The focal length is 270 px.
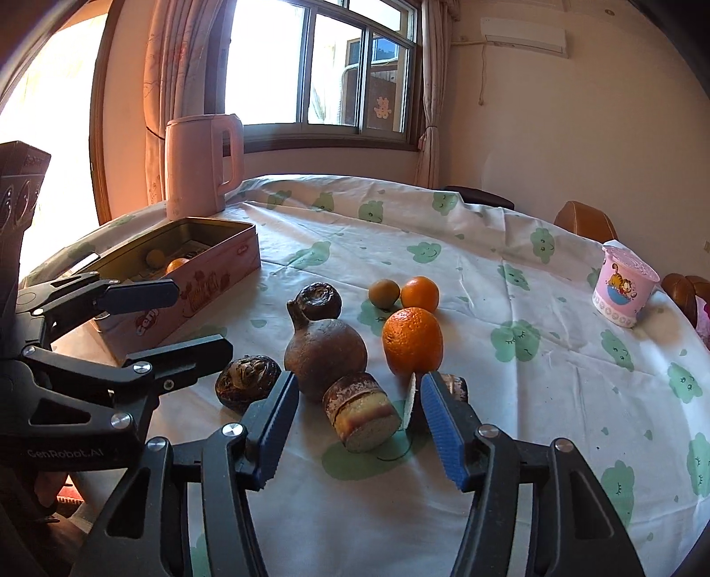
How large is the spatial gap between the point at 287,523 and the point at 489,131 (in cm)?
269.6

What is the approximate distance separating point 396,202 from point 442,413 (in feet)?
1.317

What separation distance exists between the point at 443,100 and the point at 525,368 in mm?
2512

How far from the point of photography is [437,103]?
177.3cm

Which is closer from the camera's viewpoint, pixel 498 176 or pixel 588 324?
pixel 588 324

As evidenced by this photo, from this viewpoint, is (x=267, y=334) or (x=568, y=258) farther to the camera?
(x=568, y=258)

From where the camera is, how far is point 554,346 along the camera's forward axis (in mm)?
202

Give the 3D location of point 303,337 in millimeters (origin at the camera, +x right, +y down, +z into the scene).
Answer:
(-29, 17, 143)

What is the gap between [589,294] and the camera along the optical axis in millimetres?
295

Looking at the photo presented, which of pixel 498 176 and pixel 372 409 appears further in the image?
pixel 498 176

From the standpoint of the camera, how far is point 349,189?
1.495ft

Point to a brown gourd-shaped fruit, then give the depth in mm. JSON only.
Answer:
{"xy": [325, 354], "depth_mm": 136}

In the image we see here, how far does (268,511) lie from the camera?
9.6 centimetres

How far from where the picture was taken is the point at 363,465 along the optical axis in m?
0.122

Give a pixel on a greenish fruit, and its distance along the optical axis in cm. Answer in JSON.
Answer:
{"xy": [384, 294], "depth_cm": 23.1}

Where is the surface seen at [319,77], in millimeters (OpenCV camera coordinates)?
(-240, -1419, 1244)

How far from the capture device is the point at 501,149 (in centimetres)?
186.5

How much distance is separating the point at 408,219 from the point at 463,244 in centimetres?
9.6

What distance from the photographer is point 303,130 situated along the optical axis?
1.333m
